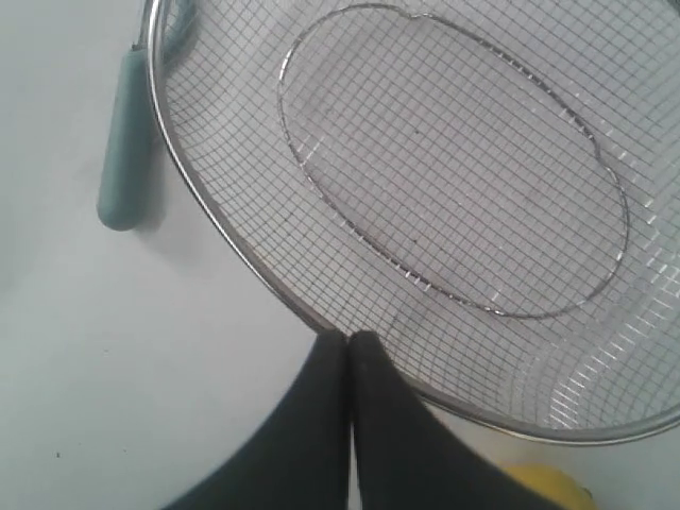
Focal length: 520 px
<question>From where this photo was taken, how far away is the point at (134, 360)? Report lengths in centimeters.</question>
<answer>30.5</answer>
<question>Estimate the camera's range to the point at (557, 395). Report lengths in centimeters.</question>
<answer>29.1</answer>
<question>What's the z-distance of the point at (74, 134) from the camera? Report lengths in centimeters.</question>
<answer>30.9</answer>
